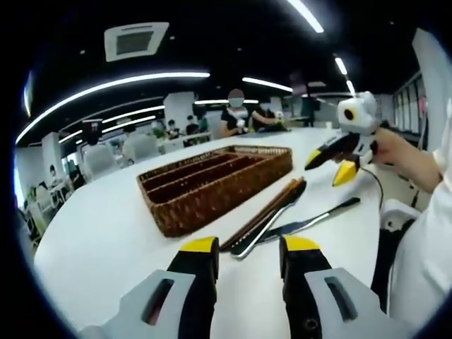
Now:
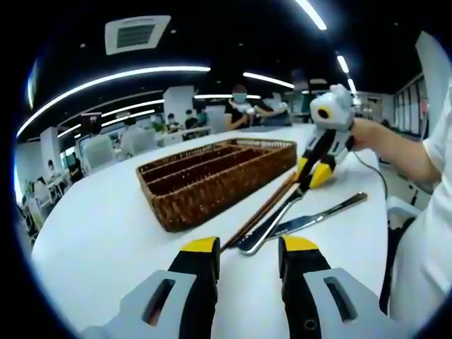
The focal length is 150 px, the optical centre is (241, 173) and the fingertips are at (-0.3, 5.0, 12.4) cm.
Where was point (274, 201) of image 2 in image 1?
[268, 207]
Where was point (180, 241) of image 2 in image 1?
[178, 244]
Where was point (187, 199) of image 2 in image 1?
[184, 207]
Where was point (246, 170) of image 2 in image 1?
[240, 178]
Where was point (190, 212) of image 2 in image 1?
[187, 219]
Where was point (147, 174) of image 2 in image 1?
[147, 182]
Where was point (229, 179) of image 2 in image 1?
[224, 187]
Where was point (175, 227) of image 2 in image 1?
[173, 232]
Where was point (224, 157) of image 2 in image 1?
[220, 166]
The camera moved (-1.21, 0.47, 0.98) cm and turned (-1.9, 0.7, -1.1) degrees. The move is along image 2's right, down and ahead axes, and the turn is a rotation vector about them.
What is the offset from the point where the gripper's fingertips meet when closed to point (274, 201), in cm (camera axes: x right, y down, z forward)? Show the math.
In image 1: (268, 207)
Lens distortion: small
With the camera's turn undone = (268, 207) rotated by (1.9, -0.7, 1.1) degrees = (265, 202)
Disparity in x = 265 - 274 = -9 px, too small to triangulate
Depth by eye ≈ 21.6 cm
Right of the camera ≈ 5.0 cm
Down from the camera ≈ 4.1 cm
Offset = (right, down, depth) - fingertips = (5.0, 4.1, 21.6) - (-0.3, 5.0, 12.4) = (5.3, -0.9, 9.2) cm
Between the fingers? no
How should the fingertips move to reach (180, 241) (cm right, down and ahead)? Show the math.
In image 1: (178, 244)
Lens distortion: too large to triangulate
Depth by eye ≈ 15.4 cm
Right of the camera ≈ -7.2 cm
Down from the camera ≈ 8.0 cm
Offset = (right, down, depth) - fingertips = (-7.2, 8.0, 15.4) - (-0.3, 5.0, 12.4) = (-6.9, 3.0, 3.0) cm
Between the fingers? no
